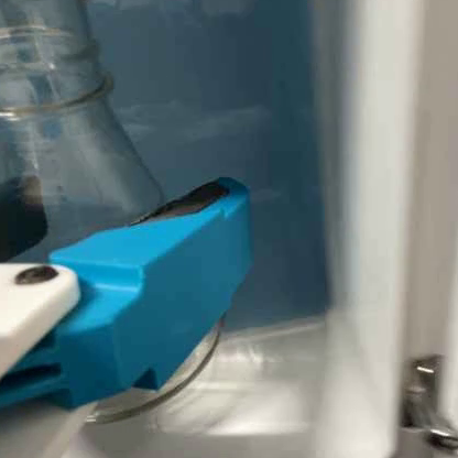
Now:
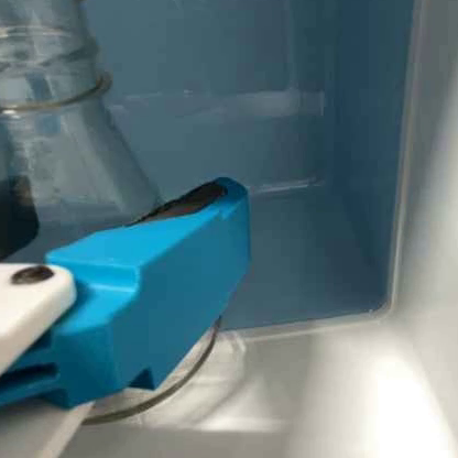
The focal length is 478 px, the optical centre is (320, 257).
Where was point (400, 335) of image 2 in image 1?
[341, 333]
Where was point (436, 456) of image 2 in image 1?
[370, 449]
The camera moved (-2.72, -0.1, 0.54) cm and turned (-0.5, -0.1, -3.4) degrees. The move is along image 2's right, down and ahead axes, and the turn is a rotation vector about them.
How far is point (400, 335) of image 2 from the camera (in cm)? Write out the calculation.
Match in image 1: (341, 333)
Lens distortion: small
With the camera's turn undone = (341, 333) rotated by (0.5, 0.1, 3.4) degrees = (337, 330)
Shift in x = 337 - 400 = -63 px
Pixels from centre = 337 - 320 = 17 px
Depth = (focal length * move right - pixels from centre * move ahead) / shift = (478 * (-2.72) - 17 * 0.54) / (-63) = (-1300.16 - 9.18) / (-63) = -1309.34 / (-63) = 20.8 cm
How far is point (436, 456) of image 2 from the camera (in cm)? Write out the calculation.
Match in image 1: (370, 449)
Lens distortion: small
With the camera's turn undone = (370, 449) rotated by (0.5, 0.1, 3.4) degrees = (359, 447)
Shift in x = 359 - 436 = -77 px
Pixels from centre = 359 - 320 = 39 px
Depth = (focal length * move right - pixels from centre * move ahead) / shift = (478 * (-2.72) - 39 * 0.54) / (-77) = (-1300.16 - 21.06) / (-77) = -1321.22 / (-77) = 17.2 cm
